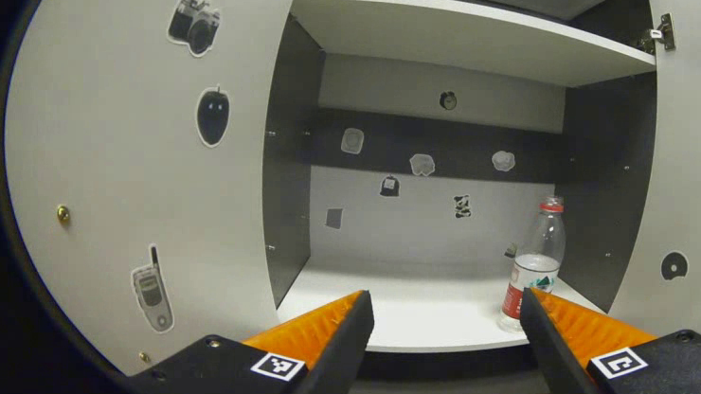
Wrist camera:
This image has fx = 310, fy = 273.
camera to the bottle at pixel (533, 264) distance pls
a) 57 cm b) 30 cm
b
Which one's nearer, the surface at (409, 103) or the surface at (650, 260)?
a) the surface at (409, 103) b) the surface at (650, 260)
b
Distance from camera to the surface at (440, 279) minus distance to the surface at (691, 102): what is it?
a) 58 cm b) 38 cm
b
